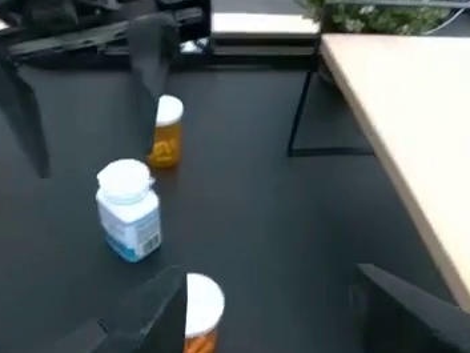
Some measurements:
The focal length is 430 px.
> In this photo, which way should my eyes move to go from the round white cap at [205, 299] to the white bottle at [128, 203], right or left?
left
> If this photo were mirrored by mistake, on which side of the white bottle at [128, 203] would the round white cap at [205, 299] appear, right or left?
left
